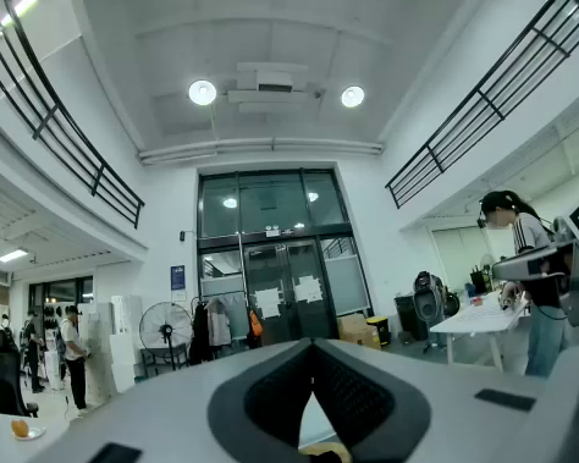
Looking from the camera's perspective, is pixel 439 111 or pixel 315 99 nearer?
pixel 439 111

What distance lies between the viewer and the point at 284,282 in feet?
11.97

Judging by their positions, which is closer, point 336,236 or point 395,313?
point 395,313

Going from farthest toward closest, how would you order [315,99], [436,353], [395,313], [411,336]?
1. [315,99]
2. [395,313]
3. [411,336]
4. [436,353]

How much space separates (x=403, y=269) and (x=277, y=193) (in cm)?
353.9

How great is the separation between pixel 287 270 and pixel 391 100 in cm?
507.1

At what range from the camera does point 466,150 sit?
7.438 ft

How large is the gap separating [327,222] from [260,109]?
9.977 feet

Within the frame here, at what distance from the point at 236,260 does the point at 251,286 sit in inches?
24.31

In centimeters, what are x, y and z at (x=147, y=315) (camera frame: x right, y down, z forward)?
(-215.8, 119.6, 223.8)

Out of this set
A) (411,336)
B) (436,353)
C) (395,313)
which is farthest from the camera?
(395,313)

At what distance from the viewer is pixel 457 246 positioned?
14.143ft

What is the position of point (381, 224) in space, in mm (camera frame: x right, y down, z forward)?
(2212, -207, 4103)

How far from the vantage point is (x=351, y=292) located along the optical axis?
12.242 ft

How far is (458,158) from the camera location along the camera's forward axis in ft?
7.99

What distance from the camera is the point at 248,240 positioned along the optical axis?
386.0 centimetres

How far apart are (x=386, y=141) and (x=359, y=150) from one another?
32.47 inches

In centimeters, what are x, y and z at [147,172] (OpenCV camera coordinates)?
(-349.1, -148.7, 392.0)

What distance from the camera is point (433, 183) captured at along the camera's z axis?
10.120 feet

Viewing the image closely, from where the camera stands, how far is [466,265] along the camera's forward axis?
4.07m

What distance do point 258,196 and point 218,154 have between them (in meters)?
1.43

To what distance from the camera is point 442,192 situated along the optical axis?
286.3 cm

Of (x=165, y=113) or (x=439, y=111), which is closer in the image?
(x=439, y=111)
